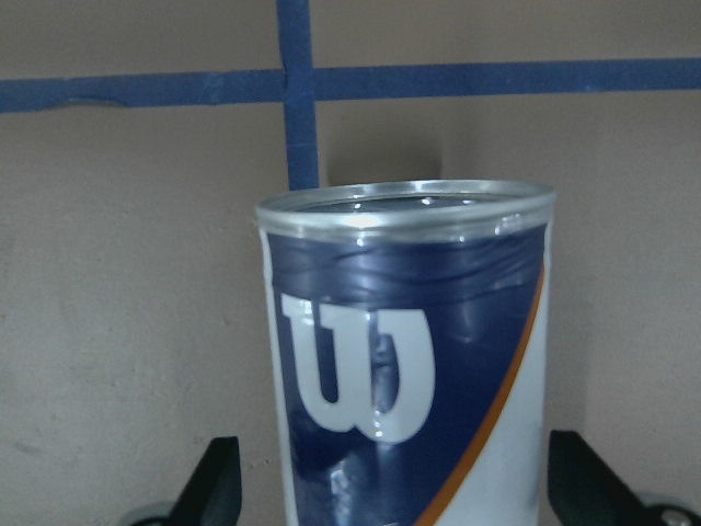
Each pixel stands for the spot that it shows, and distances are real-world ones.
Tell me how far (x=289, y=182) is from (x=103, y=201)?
0.061 m

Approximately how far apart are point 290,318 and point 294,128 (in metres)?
0.065

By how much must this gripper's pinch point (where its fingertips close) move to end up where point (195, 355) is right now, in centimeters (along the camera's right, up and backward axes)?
(-6.8, 2.6, -1.8)

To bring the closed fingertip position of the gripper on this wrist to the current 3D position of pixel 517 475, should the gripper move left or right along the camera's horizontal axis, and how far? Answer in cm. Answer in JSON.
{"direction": "right", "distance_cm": 3.7}

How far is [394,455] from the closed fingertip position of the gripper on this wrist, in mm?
37

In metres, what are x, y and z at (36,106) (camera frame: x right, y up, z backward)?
(-0.101, 0.048, -0.159)

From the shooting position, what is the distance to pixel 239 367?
180mm

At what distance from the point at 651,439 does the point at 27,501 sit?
236 millimetres

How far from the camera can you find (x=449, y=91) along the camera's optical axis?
16.3 centimetres

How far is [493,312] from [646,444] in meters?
0.111

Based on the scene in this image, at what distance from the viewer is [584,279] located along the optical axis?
178 mm

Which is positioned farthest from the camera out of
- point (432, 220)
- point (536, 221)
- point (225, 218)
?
point (225, 218)

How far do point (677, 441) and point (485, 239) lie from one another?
133 millimetres

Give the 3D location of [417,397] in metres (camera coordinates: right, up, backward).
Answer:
(0.015, -0.034, -0.125)

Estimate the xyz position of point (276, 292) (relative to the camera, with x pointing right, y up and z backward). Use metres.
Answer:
(-0.022, -0.009, -0.140)

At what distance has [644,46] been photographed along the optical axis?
16.2 cm

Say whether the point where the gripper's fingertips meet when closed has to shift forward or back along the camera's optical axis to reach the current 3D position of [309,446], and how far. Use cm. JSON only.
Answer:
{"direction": "back", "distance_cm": 2.9}

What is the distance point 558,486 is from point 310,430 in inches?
2.78

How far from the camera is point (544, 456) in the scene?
191 mm

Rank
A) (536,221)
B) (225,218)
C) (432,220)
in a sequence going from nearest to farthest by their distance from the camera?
(432,220)
(536,221)
(225,218)

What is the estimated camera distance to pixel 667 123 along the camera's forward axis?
0.549 feet

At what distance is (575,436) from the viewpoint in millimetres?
139

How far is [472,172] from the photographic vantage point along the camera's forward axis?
0.168m

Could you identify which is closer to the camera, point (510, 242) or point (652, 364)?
point (510, 242)

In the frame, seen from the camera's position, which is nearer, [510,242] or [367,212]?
[510,242]

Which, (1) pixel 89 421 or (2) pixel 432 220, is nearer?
(2) pixel 432 220

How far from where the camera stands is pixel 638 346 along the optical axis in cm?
18.4
